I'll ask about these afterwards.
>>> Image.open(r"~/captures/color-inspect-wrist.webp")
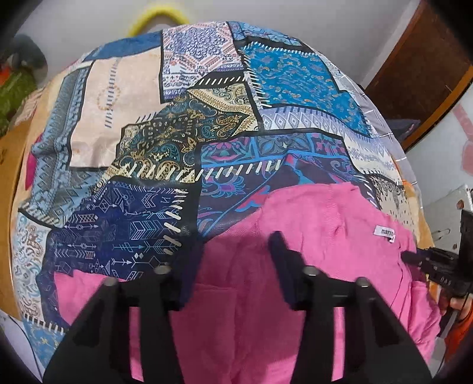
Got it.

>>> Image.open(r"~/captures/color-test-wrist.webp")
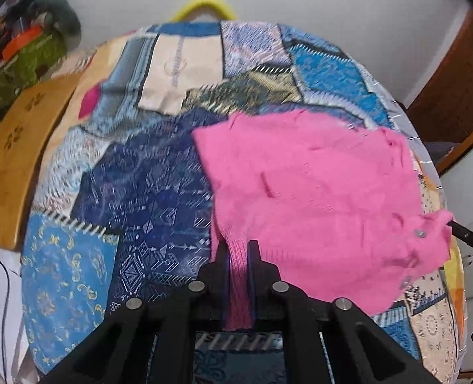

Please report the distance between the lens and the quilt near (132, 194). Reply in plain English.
Measured from the camera, the quilt near (132, 194) is 0.206 m away.
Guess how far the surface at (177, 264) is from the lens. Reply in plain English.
From the viewpoint of this photo, the surface at (177, 264) is 0.150 m away.
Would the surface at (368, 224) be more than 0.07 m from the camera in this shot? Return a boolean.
True
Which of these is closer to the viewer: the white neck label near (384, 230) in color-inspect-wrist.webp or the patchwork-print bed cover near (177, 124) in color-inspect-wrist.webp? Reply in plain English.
Between the white neck label near (384, 230) in color-inspect-wrist.webp and the patchwork-print bed cover near (177, 124) in color-inspect-wrist.webp, the one that comes first in depth is the white neck label.
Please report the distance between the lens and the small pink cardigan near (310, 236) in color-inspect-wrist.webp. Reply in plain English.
The distance between the lens and the small pink cardigan near (310, 236) in color-inspect-wrist.webp is 0.126 m.
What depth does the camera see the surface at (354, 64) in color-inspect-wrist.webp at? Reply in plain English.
The estimated depth of the surface at (354, 64) in color-inspect-wrist.webp from the camera is 1.258 m.
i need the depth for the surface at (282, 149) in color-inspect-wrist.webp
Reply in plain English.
Judging by eye, the surface at (282, 149) in color-inspect-wrist.webp is 0.192 m from the camera.
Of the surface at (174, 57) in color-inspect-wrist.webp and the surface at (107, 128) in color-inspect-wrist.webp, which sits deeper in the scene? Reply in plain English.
Of the surface at (174, 57) in color-inspect-wrist.webp and the surface at (107, 128) in color-inspect-wrist.webp, the camera is farther from the surface at (174, 57) in color-inspect-wrist.webp.
